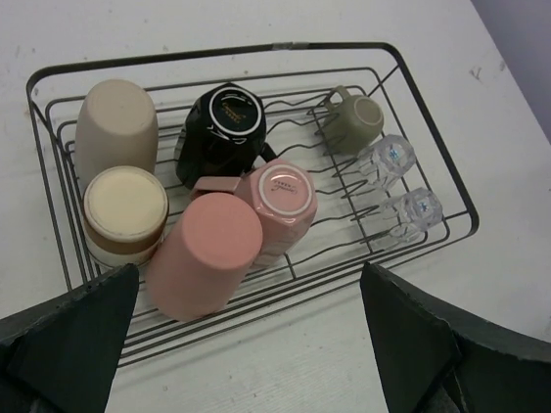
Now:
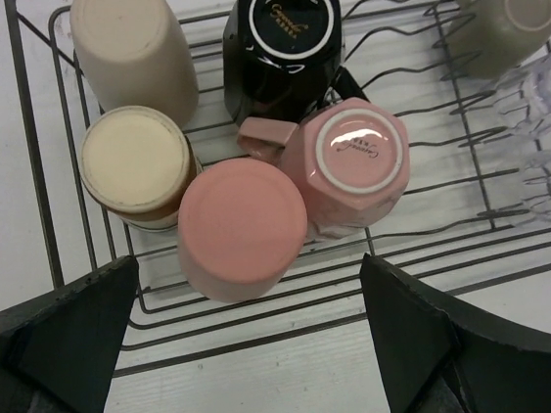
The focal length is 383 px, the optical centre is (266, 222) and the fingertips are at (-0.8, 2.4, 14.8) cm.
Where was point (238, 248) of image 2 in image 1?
[222, 246]
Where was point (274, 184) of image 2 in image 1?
[240, 208]
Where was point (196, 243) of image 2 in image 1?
[195, 244]
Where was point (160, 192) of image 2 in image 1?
[148, 225]
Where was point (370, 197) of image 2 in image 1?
[297, 217]
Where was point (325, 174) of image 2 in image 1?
[267, 205]
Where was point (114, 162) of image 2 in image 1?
[114, 205]
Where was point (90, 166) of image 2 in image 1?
[95, 207]
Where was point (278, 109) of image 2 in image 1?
[224, 169]
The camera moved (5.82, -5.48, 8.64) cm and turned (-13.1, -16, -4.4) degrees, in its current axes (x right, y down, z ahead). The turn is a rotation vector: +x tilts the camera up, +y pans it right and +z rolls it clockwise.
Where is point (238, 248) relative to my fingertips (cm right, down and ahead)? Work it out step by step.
Same point in image 1: (222, 246)
Lens distortion: small
Corrected for the turn = (222, 246) rotated by (13.1, 16, 4.4) degrees = (332, 158)
Parallax in x = 332 - 238 = 94 px
Pixels from centre = 332 - 266 = 66 px
Depth = (focal length × move right - pixels from centre × move ahead) / parallax = (383 × 5.82 - 66 × 8.64) / 94 = (2229.06 - 570.24) / 94 = 1658.82 / 94 = 17.6 cm
Right of the camera = (x - centre x) × depth / focal length = (238 - 266) × 17.6 / 383 = -1.3 cm
Down from the camera = (y - centre y) × depth / focal length = (248 - 222) × 17.6 / 383 = 1.2 cm
Offset = (right, down, depth) - fingertips = (-1.3, 1.2, 17.6) - (-0.8, 2.4, 14.8) = (-0.5, -1.2, 2.8) cm
Would closing now pinch that exact spot? no
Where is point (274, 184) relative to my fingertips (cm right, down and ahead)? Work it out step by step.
Same point in image 1: (240, 208)
Lens distortion: small
Corrected for the turn = (240, 208) rotated by (13.1, 16, 4.4) degrees = (354, 118)
Parallax in x = 354 - 274 = 80 px
Pixels from centre = 354 - 266 = 88 px
Depth = (focal length × move right - pixels from centre × move ahead) / parallax = (383 × 5.82 - 88 × 8.64) / 80 = (2229.06 - 760.32) / 80 = 1468.74 / 80 = 18.4 cm
Right of the camera = (x - centre x) × depth / focal length = (274 - 266) × 18.4 / 383 = 0.4 cm
Down from the camera = (y - centre y) × depth / focal length = (184 - 222) × 18.4 / 383 = -1.8 cm
Offset = (right, down, depth) - fingertips = (0.4, -1.8, 18.4) - (-0.8, 2.4, 14.8) = (1.2, -4.2, 3.6) cm
Would closing now pinch that exact spot? no
